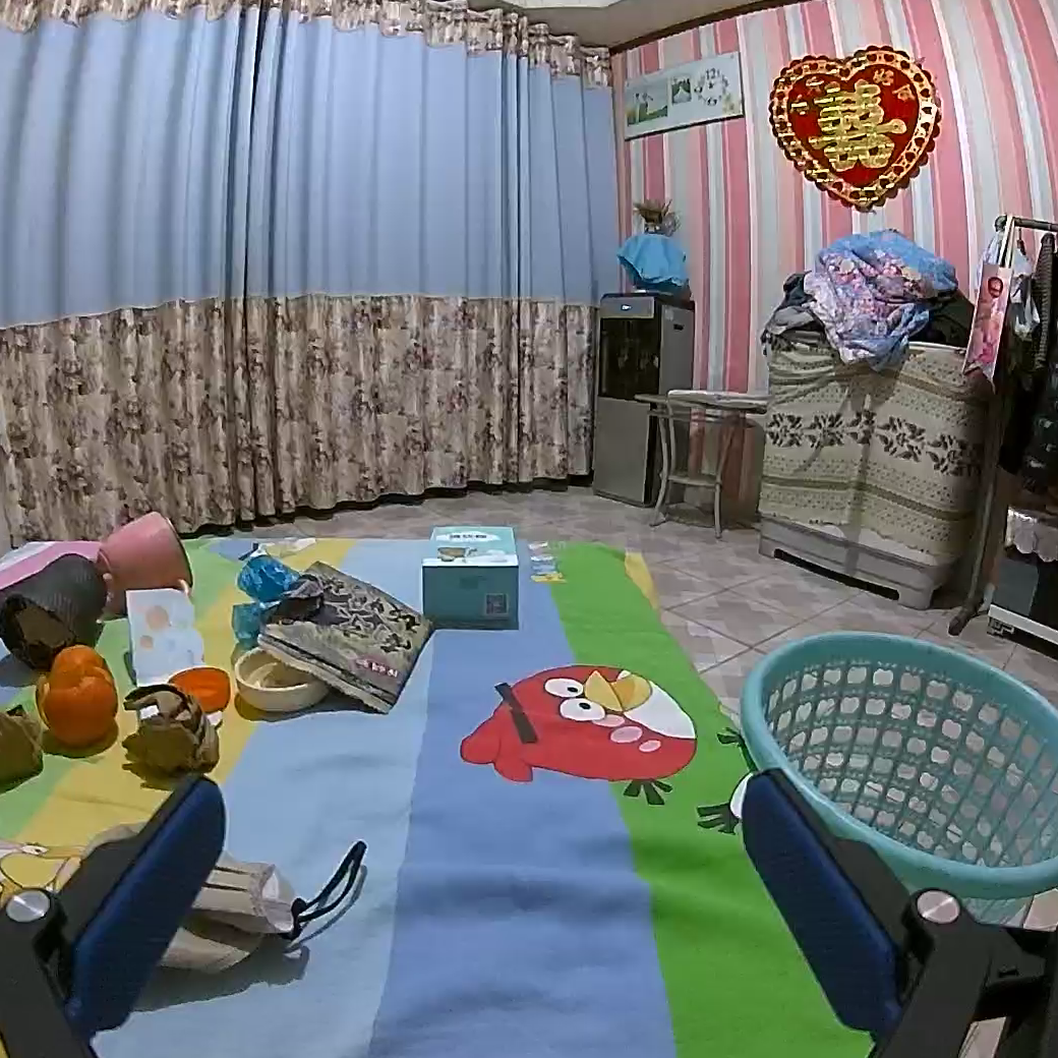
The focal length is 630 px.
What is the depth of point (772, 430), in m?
2.08
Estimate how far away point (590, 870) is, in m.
0.23
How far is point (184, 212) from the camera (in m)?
1.90
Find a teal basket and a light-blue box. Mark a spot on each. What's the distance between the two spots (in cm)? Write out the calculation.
Teal basket: pixel (927, 756), depth ≈ 37.7 cm
Light-blue box: pixel (469, 568), depth ≈ 45.4 cm
Offset in the image plane ≈ 37.7 cm
Depth offset = 45.4 − 37.7 = 7.7 cm
Total distance = √(offset in the image plane² + depth offset²) = √(37.7² + 7.7²) = 38.5 cm
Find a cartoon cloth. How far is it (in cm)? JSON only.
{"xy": [560, 1004], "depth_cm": 16.9}
